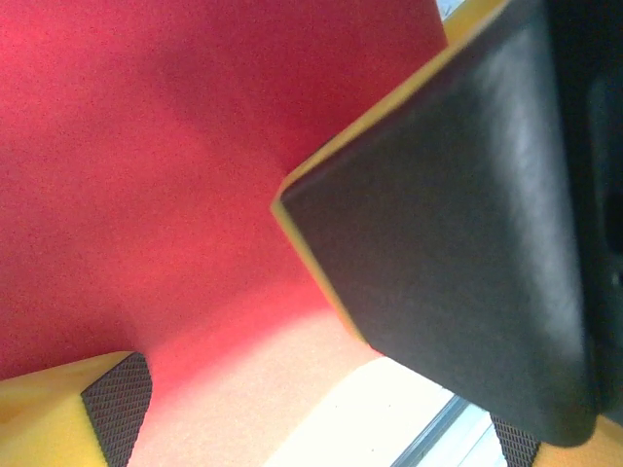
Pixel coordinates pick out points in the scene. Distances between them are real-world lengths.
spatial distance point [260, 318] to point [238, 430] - 1.4 inches
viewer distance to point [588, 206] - 1.4 inches
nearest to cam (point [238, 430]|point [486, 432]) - point [238, 430]
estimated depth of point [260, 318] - 4.4 inches
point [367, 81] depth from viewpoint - 4.4 inches
